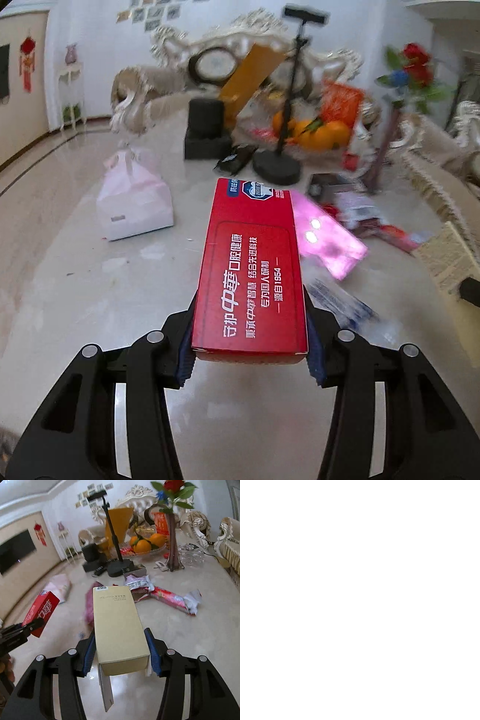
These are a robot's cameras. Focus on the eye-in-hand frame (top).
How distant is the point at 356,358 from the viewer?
60 millimetres

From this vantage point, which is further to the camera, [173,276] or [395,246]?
[395,246]

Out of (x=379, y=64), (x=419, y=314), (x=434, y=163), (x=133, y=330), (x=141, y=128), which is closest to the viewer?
(x=133, y=330)

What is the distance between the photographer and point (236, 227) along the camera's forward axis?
113 mm

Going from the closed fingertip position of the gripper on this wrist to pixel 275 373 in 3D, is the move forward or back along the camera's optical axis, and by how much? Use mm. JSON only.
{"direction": "forward", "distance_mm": 29}

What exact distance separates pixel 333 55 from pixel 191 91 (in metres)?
1.20

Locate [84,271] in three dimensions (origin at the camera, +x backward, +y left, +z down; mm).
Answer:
(-209, 173, 34)

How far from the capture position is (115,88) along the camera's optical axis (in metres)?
1.04

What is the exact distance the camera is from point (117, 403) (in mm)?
122

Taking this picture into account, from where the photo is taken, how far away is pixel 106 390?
5.6cm

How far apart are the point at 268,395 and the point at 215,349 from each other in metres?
0.11

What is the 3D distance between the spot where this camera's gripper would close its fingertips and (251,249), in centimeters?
4.0

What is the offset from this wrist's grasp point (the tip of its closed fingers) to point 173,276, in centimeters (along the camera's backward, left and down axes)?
(-9.2, 7.3, 0.3)

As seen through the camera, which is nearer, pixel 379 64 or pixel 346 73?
pixel 346 73

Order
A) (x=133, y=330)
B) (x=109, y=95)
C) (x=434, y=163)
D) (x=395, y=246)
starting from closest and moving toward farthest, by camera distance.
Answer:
(x=133, y=330)
(x=395, y=246)
(x=434, y=163)
(x=109, y=95)

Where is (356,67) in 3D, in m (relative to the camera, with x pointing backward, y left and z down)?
(-1.198, -0.878, -1.335)

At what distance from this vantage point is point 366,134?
3.545 feet

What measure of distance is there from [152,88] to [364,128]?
132.7 cm

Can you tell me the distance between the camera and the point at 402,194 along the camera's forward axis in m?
0.45

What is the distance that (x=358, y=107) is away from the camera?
0.45m

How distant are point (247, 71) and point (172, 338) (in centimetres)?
62.9

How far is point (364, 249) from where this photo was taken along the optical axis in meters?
0.20

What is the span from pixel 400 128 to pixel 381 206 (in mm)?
1152

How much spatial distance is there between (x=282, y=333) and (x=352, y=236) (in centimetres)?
17.4

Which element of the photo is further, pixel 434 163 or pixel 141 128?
pixel 141 128

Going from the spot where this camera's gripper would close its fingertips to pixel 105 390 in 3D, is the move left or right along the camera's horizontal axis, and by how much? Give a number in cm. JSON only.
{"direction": "left", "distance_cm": 5.2}

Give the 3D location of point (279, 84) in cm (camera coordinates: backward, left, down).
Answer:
(-129.3, -26.3, -107.9)
